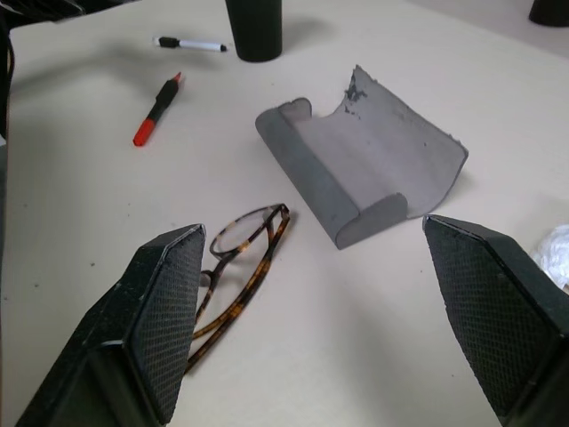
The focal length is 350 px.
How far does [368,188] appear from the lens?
0.896 ft

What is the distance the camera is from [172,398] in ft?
0.237

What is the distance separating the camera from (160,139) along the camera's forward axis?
1.109 ft

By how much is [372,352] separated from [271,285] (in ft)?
0.233

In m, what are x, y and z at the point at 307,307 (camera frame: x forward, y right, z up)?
(0.209, 0.015, -0.056)

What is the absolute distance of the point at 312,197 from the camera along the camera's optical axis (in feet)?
0.826

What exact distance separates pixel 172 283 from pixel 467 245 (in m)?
0.065

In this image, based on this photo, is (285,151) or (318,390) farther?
(285,151)

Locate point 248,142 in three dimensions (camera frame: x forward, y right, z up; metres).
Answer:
(0.323, -0.031, 0.064)

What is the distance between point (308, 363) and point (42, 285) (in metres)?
0.187

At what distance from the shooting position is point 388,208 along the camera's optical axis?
226mm

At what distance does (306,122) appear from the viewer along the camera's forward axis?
13.01 inches

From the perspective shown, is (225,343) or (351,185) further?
(351,185)

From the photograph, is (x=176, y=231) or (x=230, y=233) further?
(x=230, y=233)

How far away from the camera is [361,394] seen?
174 mm

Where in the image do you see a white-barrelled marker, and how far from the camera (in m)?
(189,44), 0.468 m

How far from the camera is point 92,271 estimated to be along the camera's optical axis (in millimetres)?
240

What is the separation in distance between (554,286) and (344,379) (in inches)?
5.47
